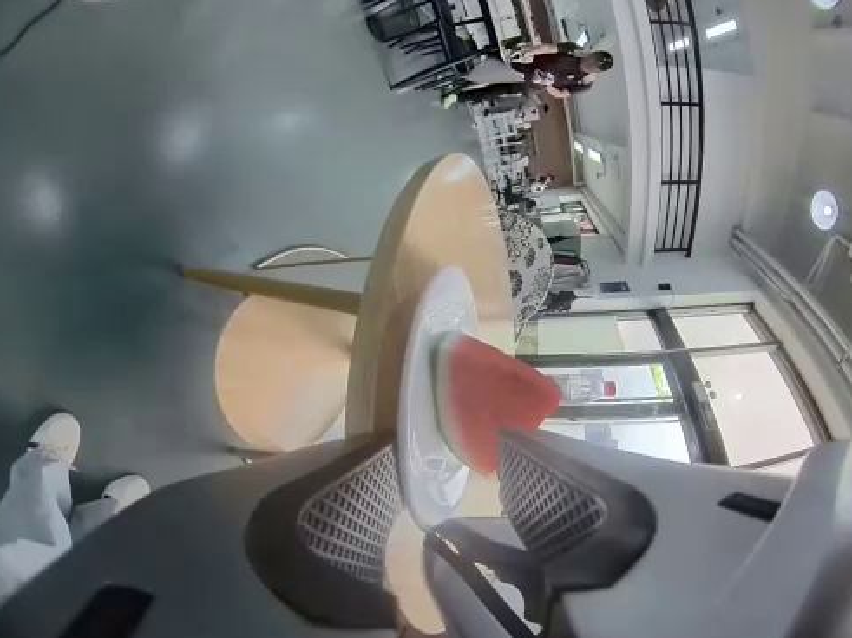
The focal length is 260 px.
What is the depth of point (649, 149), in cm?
287.0
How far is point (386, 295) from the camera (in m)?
0.120
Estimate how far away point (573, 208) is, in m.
5.268
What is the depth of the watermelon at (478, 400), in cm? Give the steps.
Physical size ≈ 5.3 cm
Edges: (446, 435), (518, 359)
Size in the image = √((518 - 446)² + (435 - 359)²) = 105 px
Distance = focal length × physical size / size in the image = 260 × 5.3 / 105 = 13.1 cm
